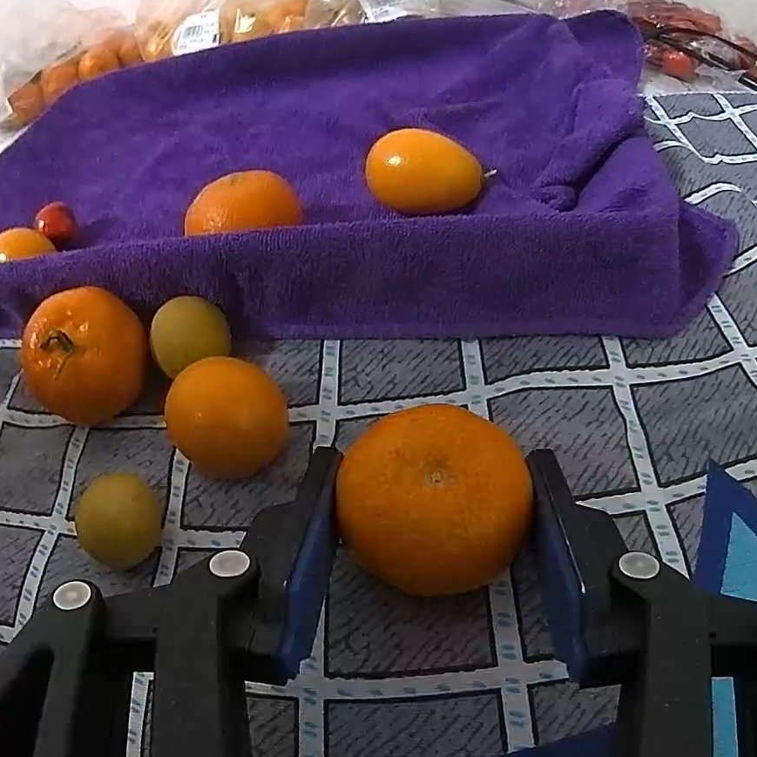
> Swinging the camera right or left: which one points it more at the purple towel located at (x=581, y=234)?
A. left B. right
B. right
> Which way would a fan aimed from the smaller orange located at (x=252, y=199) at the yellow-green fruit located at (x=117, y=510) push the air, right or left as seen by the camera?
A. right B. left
B. left
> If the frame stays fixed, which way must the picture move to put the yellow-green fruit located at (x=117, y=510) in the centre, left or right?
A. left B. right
B. right
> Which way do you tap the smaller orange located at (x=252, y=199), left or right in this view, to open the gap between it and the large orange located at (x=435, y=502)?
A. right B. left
B. left
